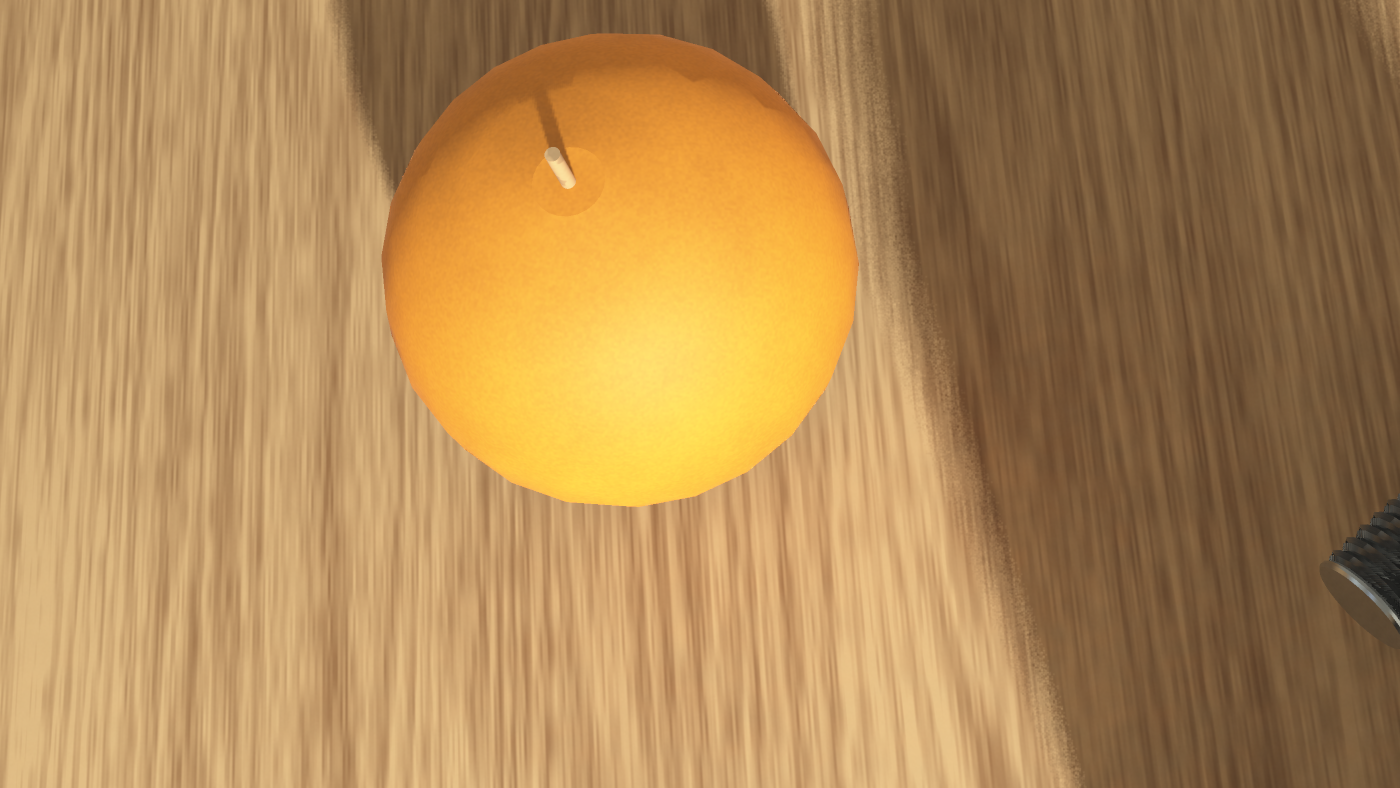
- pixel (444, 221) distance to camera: 31.7 centimetres
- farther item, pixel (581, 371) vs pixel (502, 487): pixel (502, 487)
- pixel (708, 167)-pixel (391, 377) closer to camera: pixel (708, 167)
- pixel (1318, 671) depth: 34.0 centimetres
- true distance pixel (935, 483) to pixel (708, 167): 8.6 centimetres
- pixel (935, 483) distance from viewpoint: 36.3 centimetres
